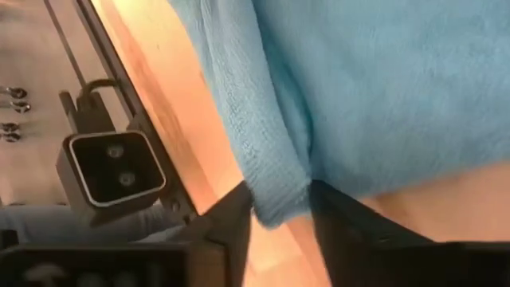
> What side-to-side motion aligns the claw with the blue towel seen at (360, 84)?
27 mm right
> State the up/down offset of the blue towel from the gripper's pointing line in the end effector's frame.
43 mm up
